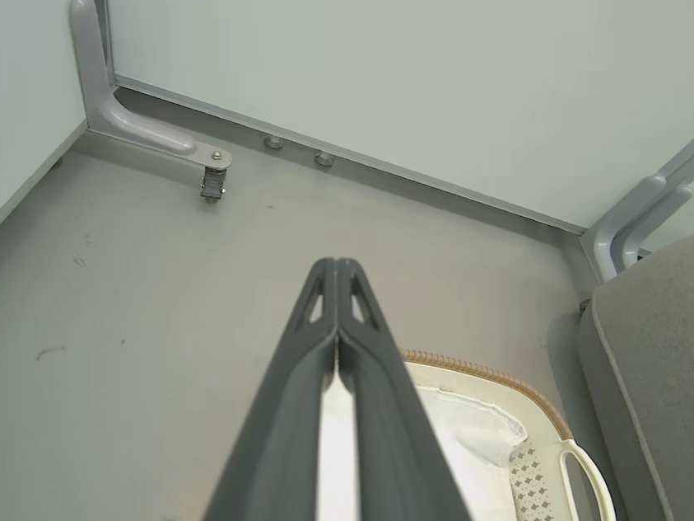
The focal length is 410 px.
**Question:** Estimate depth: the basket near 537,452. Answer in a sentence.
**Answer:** By my estimate, the basket near 537,452 is 43.3 cm from the camera.

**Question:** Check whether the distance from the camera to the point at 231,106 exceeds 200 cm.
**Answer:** no

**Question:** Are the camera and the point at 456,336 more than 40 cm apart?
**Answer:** yes

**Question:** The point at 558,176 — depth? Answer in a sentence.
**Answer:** The camera sees the point at 558,176 at a depth of 72.7 cm.

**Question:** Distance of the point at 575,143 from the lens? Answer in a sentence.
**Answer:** In this image, the depth of the point at 575,143 is roughly 67.3 cm.

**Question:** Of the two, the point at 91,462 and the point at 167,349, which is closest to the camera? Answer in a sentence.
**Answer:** Of the point at 91,462 and the point at 167,349, nearest the camera position is the point at 91,462.

